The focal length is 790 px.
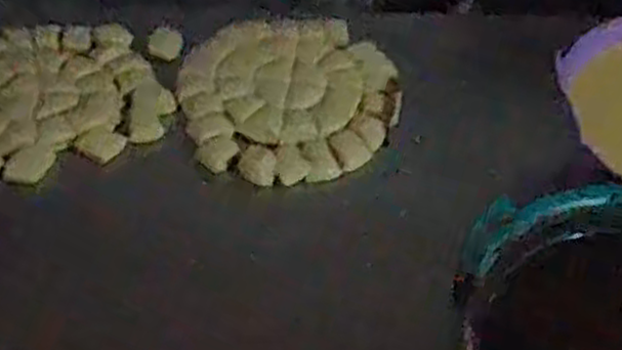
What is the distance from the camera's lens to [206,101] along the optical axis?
30.45 inches

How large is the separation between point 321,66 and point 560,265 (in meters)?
0.34

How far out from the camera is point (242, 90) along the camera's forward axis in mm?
785

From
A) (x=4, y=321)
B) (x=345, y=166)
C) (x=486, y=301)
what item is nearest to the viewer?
(x=486, y=301)

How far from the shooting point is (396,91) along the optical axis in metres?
0.80

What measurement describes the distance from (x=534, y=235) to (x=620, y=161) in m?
0.12

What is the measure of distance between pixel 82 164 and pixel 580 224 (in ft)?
1.44

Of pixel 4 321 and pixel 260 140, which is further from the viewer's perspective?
pixel 260 140

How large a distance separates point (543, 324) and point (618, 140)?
0.587 ft

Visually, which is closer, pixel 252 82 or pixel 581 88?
pixel 581 88

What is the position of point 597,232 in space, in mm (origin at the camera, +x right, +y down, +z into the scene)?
(213, 43, 590)

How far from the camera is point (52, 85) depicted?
77.1 centimetres

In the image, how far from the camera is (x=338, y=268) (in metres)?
0.66

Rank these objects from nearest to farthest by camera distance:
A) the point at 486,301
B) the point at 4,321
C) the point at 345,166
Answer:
the point at 486,301 → the point at 4,321 → the point at 345,166

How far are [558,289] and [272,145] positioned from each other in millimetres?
294

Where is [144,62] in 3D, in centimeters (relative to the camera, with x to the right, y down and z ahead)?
(-17.1, -11.5, 80.9)

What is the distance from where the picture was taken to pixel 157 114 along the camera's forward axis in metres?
0.77

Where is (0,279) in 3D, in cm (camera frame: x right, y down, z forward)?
(-26.8, 9.1, 67.5)

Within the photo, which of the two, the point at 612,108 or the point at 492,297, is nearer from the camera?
the point at 492,297

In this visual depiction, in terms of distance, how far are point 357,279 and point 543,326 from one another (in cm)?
15.0

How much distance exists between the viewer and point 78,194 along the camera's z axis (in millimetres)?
717

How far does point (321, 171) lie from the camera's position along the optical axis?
0.74 metres

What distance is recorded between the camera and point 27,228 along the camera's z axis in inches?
27.51
